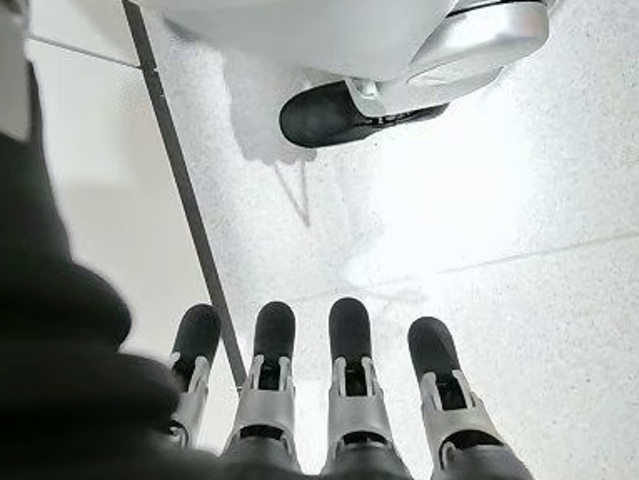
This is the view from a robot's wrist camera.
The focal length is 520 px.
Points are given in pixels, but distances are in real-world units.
pixel (539, 270) to pixel (311, 247) straight line - 9.1 inches
pixel (397, 215) to pixel (72, 14) straight line - 13.6 inches
pixel (554, 335) to pixel (469, 360) straight line - 3.4 inches
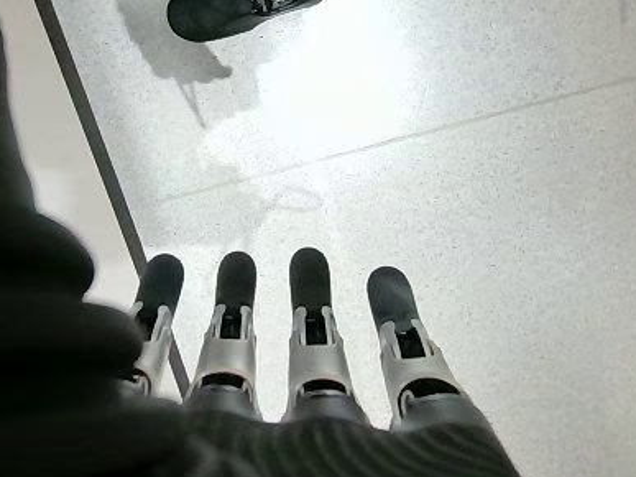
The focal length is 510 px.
pixel (147, 213) to pixel (221, 28) straight line - 9.0 inches
pixel (66, 138) to pixel (622, 403) straight line - 27.1 inches
pixel (326, 28) to pixel (94, 160) straight line - 11.2 inches
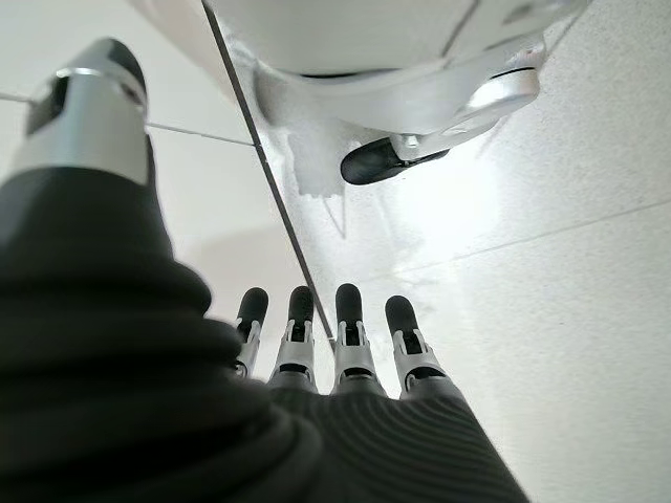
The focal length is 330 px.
pixel (251, 243) to pixel (475, 255) straight line - 13.8 inches
pixel (467, 191) to pixel (550, 201) straight line - 4.4 inches
pixel (614, 249) to pixel (524, 343) straight line - 7.2 inches
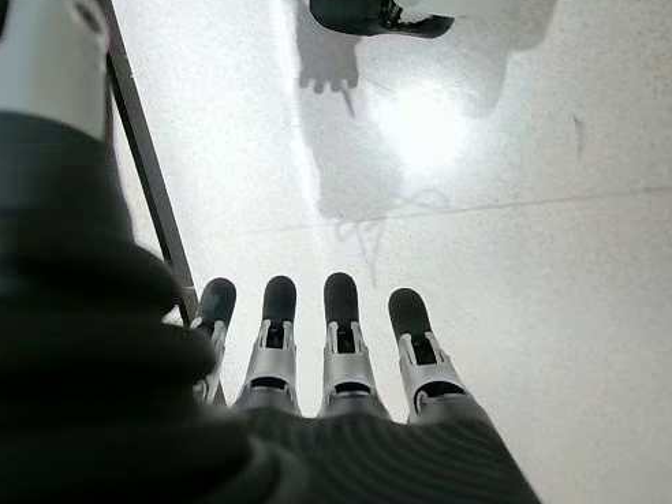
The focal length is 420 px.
pixel (600, 313) to pixel (323, 68) straight line - 18.9 inches
pixel (288, 108) to pixel (601, 400) straight line - 23.3 inches
pixel (654, 145) to pixel (329, 90) straight line - 14.9 inches
